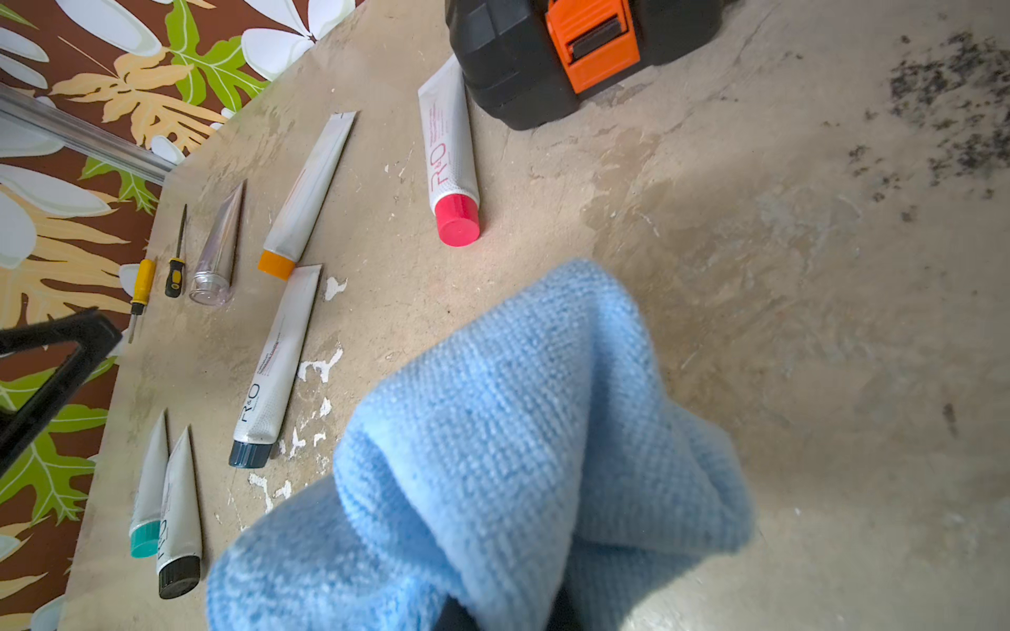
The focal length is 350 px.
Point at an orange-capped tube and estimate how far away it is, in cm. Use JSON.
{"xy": [305, 185], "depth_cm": 34.3}
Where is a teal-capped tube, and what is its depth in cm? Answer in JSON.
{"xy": [148, 492], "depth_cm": 38.5}
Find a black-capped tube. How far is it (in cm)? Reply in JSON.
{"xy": [178, 508], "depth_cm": 35.3}
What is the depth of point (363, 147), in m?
0.342
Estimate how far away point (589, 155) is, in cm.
21.3
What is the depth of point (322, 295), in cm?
32.8
